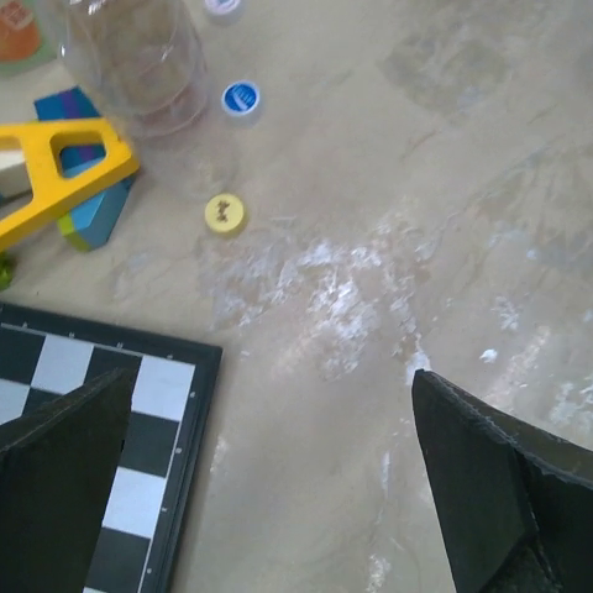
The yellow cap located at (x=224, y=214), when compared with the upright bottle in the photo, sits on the right.
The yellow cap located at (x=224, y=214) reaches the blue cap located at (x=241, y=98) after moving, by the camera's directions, 1.0 centimetres right, 9.0 centimetres up and 1.5 centimetres forward.
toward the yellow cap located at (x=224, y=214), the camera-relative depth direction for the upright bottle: farther
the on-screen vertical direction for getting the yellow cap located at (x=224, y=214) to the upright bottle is up
